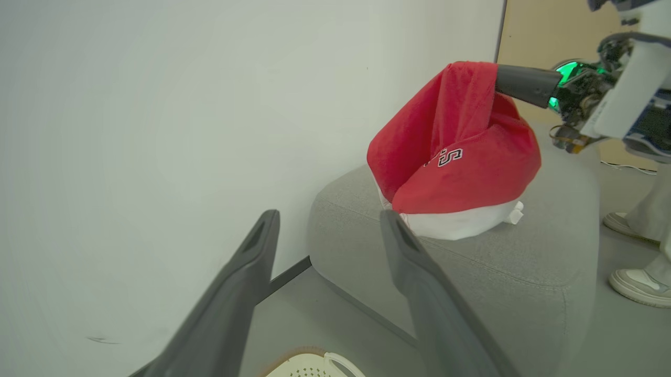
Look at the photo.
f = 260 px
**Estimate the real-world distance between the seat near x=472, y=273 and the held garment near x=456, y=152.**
25.2 centimeters

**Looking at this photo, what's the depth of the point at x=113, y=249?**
44.9 centimeters

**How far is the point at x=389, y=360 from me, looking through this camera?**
57.7 centimeters

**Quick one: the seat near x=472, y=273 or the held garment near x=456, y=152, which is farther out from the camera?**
the seat

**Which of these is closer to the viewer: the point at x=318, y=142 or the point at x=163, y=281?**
the point at x=163, y=281

